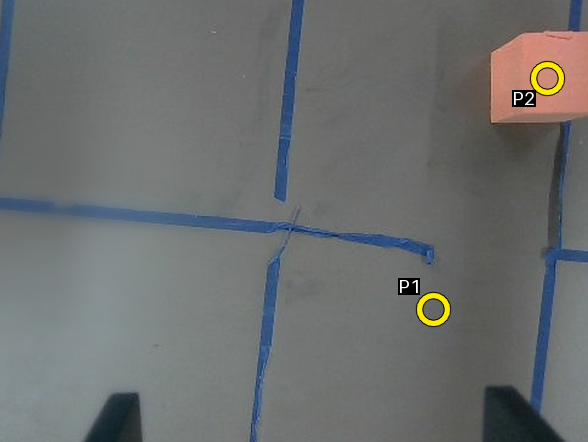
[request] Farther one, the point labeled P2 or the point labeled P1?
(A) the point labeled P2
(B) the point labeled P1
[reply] (B)
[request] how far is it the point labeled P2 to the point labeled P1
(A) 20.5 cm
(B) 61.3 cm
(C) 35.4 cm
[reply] (A)
